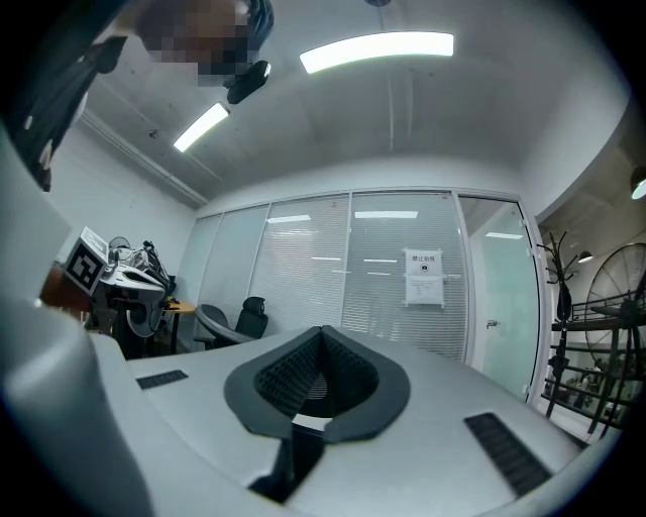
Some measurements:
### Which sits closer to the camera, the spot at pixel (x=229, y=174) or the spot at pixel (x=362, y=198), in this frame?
The spot at pixel (x=362, y=198).

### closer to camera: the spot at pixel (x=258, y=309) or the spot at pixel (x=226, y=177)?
The spot at pixel (x=258, y=309).

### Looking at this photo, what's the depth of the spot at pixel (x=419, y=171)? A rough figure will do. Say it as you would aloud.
One hundred thirty-three centimetres.

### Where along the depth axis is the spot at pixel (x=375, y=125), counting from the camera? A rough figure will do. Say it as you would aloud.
One hundred fifty-two centimetres.

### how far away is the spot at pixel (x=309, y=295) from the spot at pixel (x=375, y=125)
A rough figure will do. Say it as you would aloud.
Two hundred sixteen centimetres.

